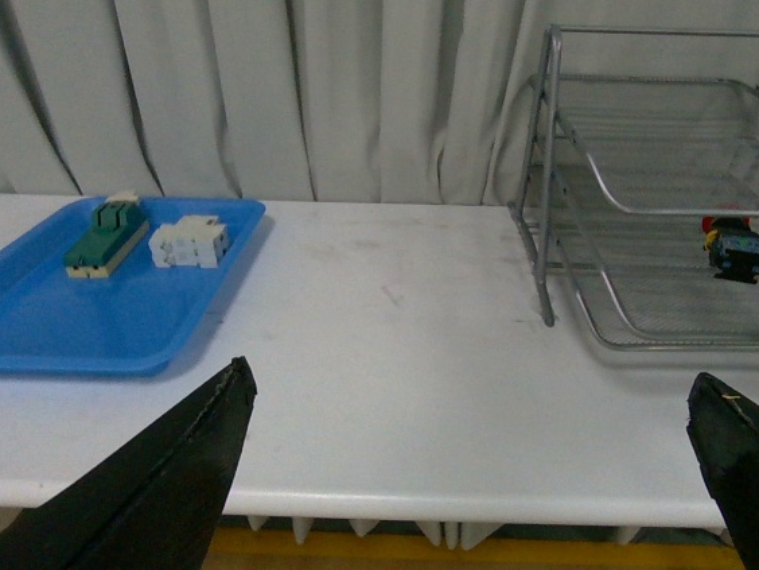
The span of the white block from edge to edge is 3.3 in.
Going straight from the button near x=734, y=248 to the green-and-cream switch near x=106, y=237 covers 25.0 in.
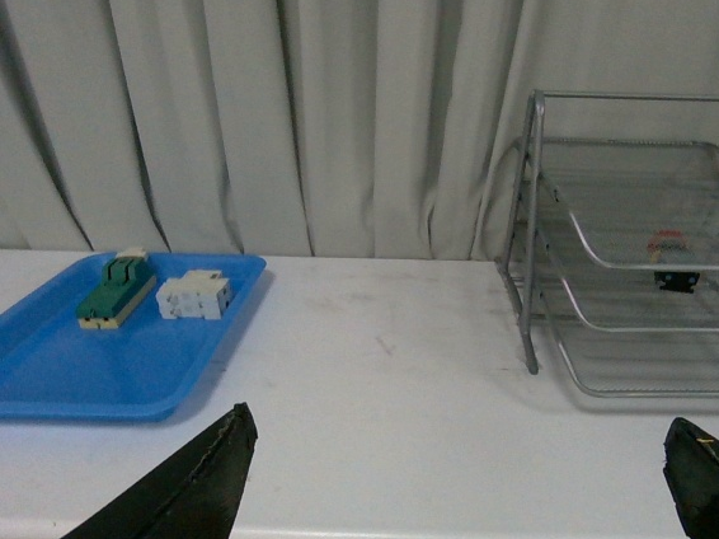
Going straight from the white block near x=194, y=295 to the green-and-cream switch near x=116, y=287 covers 4.3 in.
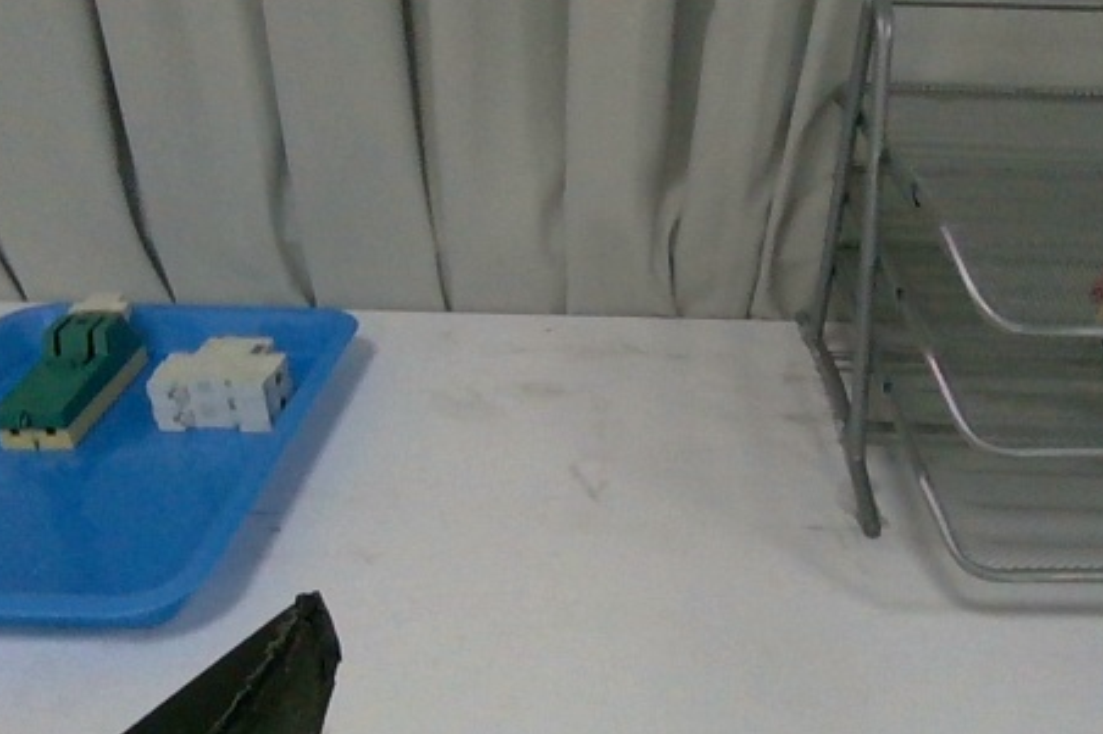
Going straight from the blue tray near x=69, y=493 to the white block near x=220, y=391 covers 4.0 in.
